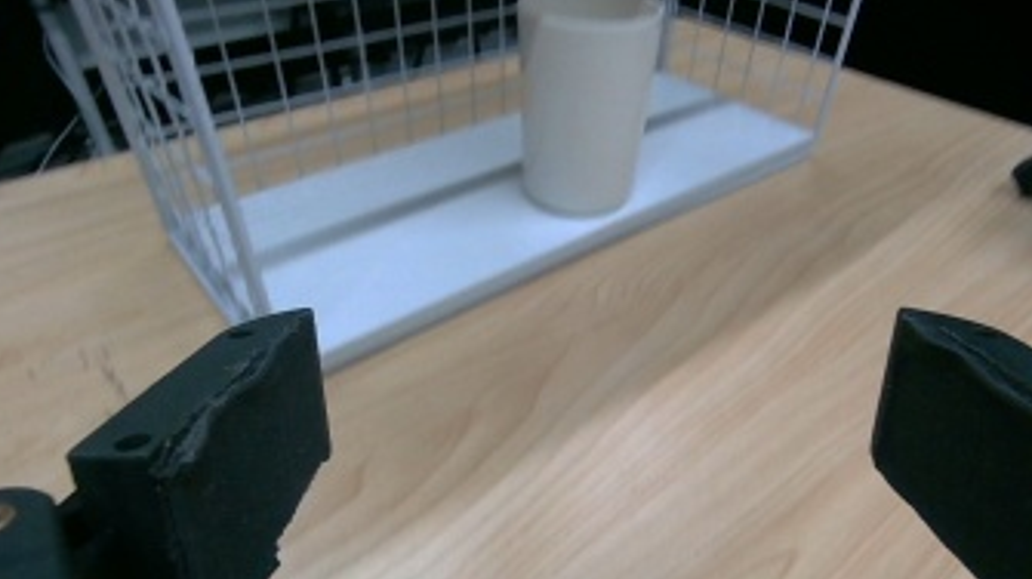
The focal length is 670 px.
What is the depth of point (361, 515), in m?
0.246
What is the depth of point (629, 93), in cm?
33.2
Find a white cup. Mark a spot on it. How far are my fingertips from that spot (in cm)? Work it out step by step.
Where the fingertips would meet: at (614, 372), depth ≈ 11.2 cm
White cup: at (589, 29), depth ≈ 30.2 cm
Forward = object depth - fingertip depth = 30.2 - 11.2 = 19.0 cm
Right of the fingertips ≈ 0.6 cm
Down from the fingertips ≈ -15.3 cm
Total distance = sqrt(forward^2 + right^2 + down^2) = sqrt(19.0^2 + 0.6^2 + (-15.3)^2) = 24.4 cm
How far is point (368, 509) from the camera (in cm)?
24.9
